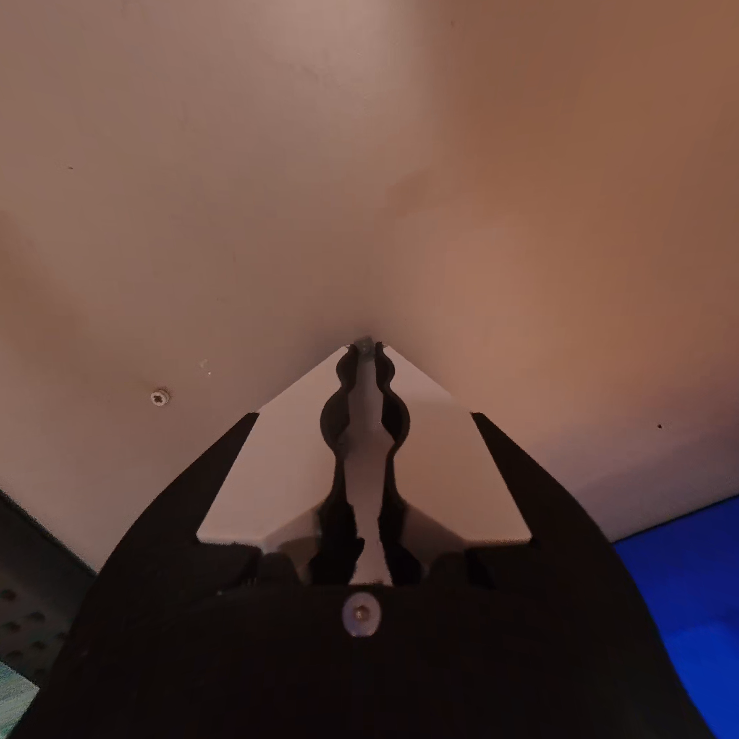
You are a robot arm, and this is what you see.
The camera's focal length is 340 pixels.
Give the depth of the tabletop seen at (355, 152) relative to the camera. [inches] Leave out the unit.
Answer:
5.3
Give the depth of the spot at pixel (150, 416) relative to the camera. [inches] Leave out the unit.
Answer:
7.0
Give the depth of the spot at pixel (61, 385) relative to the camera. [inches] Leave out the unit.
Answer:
6.8
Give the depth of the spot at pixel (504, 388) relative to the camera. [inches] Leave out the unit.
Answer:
6.5
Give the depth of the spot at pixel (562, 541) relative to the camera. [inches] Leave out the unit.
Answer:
2.5
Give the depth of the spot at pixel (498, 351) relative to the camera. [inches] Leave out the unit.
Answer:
6.3
